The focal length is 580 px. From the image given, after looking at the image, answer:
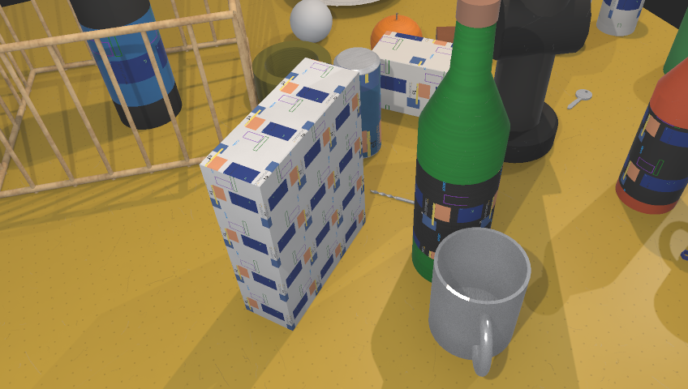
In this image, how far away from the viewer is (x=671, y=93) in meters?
0.55

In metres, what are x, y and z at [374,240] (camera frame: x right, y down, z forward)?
(0.034, 0.051, 0.644)

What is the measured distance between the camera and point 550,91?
2.655ft

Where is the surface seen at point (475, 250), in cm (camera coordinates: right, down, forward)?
(12.4, 5.3, 54.6)

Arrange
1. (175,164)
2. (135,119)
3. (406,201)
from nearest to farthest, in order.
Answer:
(406,201)
(175,164)
(135,119)

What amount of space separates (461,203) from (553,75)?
1.392 ft

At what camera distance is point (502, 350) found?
21.37 inches

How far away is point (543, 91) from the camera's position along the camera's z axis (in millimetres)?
670

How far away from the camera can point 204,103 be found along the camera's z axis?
0.83m

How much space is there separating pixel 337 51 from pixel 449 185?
0.48 metres

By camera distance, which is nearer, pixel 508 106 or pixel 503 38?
pixel 503 38

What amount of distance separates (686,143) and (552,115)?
0.575 feet

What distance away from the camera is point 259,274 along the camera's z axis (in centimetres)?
52.1

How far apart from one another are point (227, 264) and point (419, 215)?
0.731ft

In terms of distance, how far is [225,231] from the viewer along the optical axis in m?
0.50

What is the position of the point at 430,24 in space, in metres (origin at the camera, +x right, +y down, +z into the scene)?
(0.141, -0.277, 0.946)

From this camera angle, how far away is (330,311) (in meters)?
0.58

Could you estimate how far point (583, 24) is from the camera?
593mm

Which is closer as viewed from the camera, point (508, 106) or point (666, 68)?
point (508, 106)

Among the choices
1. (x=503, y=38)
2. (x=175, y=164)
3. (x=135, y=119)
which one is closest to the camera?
(x=503, y=38)

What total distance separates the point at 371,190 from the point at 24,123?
51.3 cm

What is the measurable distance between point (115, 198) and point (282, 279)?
0.31 meters

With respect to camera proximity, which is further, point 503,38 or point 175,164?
point 175,164
